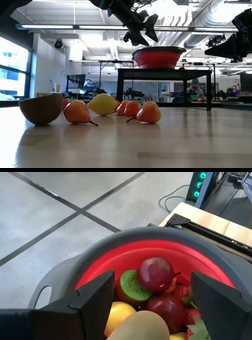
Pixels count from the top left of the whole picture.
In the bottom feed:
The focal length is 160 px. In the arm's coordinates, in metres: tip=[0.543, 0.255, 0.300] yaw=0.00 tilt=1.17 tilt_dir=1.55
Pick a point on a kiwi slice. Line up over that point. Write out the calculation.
Kiwi slice: pixel (130, 285)
Going straight down, the gripper lands at: (147, 314)
Offset right in the picture ≈ -0.018 m
Offset up in the picture ≈ 0.052 m
Picture right, in the arm's axes = (cos(yaw), sin(yaw)) = (cos(0.00), sin(0.00)) = (1.000, 0.000)
Picture up, in the arm's axes = (-sin(yaw), cos(yaw)) = (0.000, 1.000)
Move = offset right × picture right + offset up × picture up = -0.018 × (1.000, 0.000) + 0.052 × (0.000, 1.000) = (-0.018, 0.052) m
New position = tip + move = (0.543, 0.255) + (-0.018, 0.052) = (0.525, 0.307) m
Length of the move = √((-0.018)² + 0.052²) = 0.055 m
Lined up before the move (within 0.02 m)? 0.055 ≥ 0.02, so no
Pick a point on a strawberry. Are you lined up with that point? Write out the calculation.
Strawberry: pixel (182, 292)
Going straight down, the gripper lands at: (147, 314)
Offset right in the picture ≈ 0.048 m
Offset up in the picture ≈ 0.047 m
Picture right, in the arm's axes = (cos(yaw), sin(yaw)) = (cos(0.00), sin(0.00)) = (1.000, 0.000)
Picture up, in the arm's axes = (-sin(yaw), cos(yaw)) = (0.000, 1.000)
Move = offset right × picture right + offset up × picture up = 0.048 × (1.000, 0.000) + 0.047 × (0.000, 1.000) = (0.048, 0.047) m
New position = tip + move = (0.543, 0.255) + (0.048, 0.047) = (0.591, 0.302) m
Length of the move = √(0.048² + 0.047²) = 0.067 m
Lined up (within 0.02 m)? 0.067 ≥ 0.02, so no
